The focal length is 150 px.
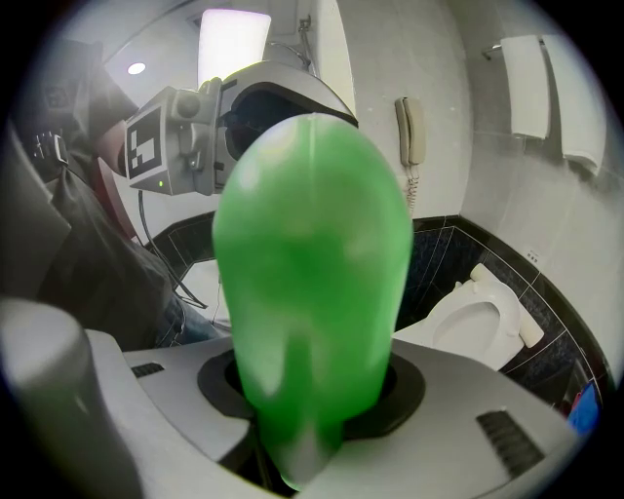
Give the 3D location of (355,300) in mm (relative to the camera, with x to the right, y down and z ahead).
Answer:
(14, 16, 47)

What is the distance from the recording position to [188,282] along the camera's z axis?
123.2 cm

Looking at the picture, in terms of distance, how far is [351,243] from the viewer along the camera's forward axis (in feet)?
0.152

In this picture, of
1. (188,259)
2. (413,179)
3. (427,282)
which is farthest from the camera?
(188,259)

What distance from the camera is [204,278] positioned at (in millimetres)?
1284

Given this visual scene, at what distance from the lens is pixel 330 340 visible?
0.046 meters

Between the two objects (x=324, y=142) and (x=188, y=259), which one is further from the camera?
(x=188, y=259)

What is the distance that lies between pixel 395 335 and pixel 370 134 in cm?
86.5

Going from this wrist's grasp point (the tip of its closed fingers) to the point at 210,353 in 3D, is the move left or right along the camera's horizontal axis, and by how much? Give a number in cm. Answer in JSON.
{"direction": "left", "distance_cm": 4.4}

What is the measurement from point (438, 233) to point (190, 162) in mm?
882

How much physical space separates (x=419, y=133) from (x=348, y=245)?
52.8cm

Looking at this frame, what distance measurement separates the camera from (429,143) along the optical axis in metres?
0.372

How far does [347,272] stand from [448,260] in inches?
38.31

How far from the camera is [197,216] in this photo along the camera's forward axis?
3.777ft

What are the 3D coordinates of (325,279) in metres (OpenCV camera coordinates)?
(0.004, 0.008, 0.046)

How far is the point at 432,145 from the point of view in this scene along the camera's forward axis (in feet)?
1.230

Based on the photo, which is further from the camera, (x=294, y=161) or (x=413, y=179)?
(x=413, y=179)

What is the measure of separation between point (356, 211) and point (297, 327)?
0.043 metres

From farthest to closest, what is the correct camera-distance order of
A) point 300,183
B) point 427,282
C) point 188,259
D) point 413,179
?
point 188,259 → point 427,282 → point 413,179 → point 300,183

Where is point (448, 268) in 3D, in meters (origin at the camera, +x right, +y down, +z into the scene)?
(0.773, 0.087, 0.661)

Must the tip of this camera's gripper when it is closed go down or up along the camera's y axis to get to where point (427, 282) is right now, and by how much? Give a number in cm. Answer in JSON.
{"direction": "down", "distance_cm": 13.6}

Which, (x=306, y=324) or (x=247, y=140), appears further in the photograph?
(x=247, y=140)

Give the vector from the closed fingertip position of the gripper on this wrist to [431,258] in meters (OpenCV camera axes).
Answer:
(0.663, -0.022, 0.583)

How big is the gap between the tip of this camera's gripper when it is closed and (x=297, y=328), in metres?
0.066

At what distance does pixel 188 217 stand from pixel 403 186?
1.665 meters

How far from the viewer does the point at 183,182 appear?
99 mm

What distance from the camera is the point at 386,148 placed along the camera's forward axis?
15.09 inches
